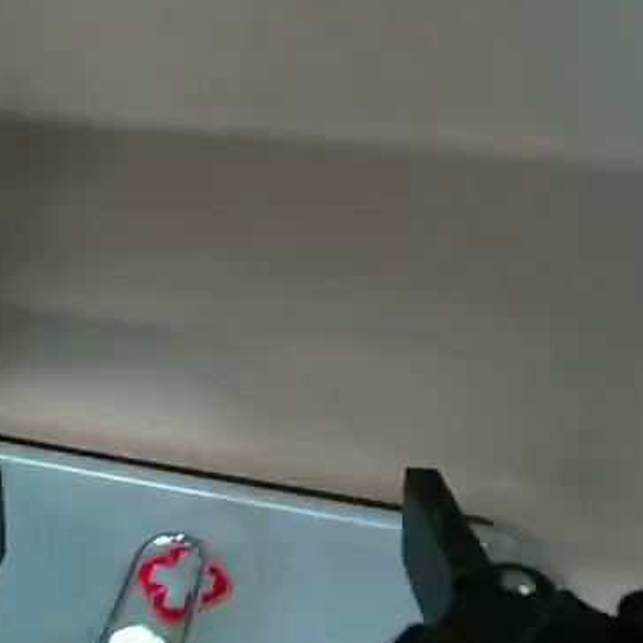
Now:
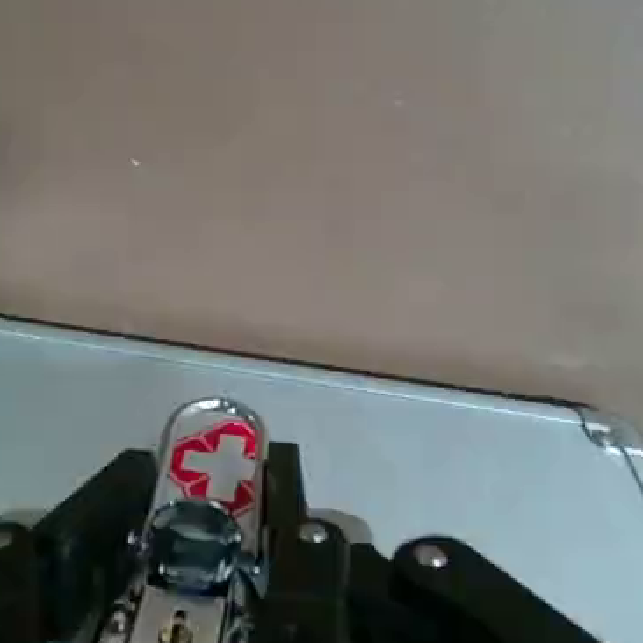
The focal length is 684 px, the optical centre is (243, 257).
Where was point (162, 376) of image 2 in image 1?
[144, 499]
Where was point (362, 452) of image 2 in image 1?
[286, 566]
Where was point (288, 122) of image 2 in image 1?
[226, 319]
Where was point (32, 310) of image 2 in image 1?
[52, 438]
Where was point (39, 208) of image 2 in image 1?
[52, 370]
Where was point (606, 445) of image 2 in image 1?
hidden
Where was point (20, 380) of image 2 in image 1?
[39, 505]
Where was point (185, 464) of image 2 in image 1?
[150, 580]
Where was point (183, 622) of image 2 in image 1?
out of view
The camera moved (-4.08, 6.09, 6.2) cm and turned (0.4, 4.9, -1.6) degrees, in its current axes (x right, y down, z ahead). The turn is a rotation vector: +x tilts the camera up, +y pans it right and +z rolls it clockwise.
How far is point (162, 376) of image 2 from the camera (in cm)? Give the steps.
In image 1: (144, 499)
Lens distortion: small
With the camera's turn undone = (144, 499) rotated by (-0.4, -4.9, 1.6) degrees = (76, 505)
Shift in y = 505 − 376 = 129 px
Pixels from centre = 505 − 257 = 248 px
Depth = (focal length × move down − pixels from centre × move ahead) / shift = (684 × 6.09 − 248 × 6.2) / 129 = (4165.56 − 1537.6) / 129 = 2627.96 / 129 = 20.4 cm
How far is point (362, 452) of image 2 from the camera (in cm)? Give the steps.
In image 1: (286, 566)
Lens distortion: small
With the camera's turn undone = (286, 566) rotated by (-0.4, -4.9, 1.6) degrees = (219, 572)
Shift in x = 219 − 362 = -143 px
Pixels from centre = 219 − 243 = -24 px
Depth = (focal length × move right − pixels from centre × move ahead) / shift = (684 × (-4.08) − (-24) × 6.2) / (-143) = (-2790.72 − (-148.8)) / (-143) = -2641.92 / (-143) = 18.5 cm
